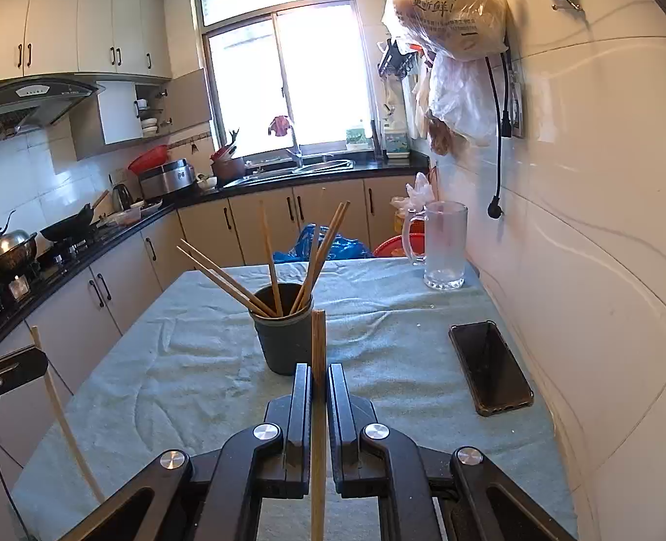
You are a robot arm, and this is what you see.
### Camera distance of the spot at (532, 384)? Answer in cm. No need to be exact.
Approx. 30 cm.

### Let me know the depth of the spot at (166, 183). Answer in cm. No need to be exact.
Approx. 150 cm.

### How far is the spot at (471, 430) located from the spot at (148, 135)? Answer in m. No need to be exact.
Approx. 2.29 m.

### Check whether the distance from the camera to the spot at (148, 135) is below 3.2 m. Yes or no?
Yes.

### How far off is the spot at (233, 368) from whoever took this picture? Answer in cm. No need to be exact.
Approx. 40 cm.

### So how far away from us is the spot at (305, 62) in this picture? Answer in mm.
Approx. 1722 mm.

